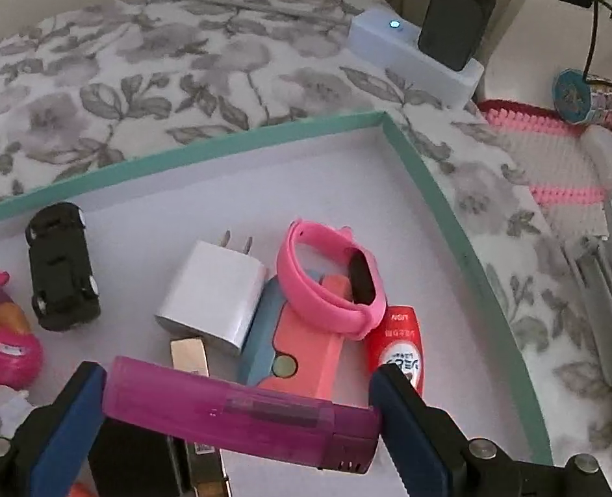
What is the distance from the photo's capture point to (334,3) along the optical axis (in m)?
0.372

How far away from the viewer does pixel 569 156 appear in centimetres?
32.2

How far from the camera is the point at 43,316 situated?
0.531ft

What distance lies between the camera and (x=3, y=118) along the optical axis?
25.4 centimetres

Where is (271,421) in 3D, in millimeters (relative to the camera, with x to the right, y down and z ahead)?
(-8, 46, 100)

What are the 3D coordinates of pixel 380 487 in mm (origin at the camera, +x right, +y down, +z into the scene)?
(41, 114, 167)

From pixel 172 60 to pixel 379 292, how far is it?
25.8 centimetres

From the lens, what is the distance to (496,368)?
193 millimetres

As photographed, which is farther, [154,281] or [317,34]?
[317,34]

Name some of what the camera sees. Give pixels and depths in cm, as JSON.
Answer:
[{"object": "pink-and-white crocheted mat", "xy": [552, 145], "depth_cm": 32.3}, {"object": "black adapter", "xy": [455, 22], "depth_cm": 25.0}, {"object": "white power strip", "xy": [416, 58], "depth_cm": 29.3}]

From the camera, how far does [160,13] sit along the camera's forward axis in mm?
339

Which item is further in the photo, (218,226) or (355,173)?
(355,173)

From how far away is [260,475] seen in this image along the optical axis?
0.538 ft

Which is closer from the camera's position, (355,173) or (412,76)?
(355,173)

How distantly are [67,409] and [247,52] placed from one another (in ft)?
1.024

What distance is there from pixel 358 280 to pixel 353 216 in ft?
0.182

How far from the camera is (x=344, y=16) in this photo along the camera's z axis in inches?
14.12

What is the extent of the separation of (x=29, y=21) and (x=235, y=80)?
32.8 centimetres
